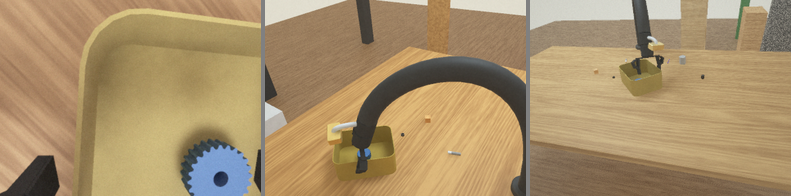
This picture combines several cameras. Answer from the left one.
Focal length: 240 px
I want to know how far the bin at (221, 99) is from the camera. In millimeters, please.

181

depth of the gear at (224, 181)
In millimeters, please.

167

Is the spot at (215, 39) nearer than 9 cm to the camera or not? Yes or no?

No

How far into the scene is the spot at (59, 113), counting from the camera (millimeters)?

178

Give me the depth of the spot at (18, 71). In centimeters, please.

17.5

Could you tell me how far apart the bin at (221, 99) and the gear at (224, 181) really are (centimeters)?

6.0

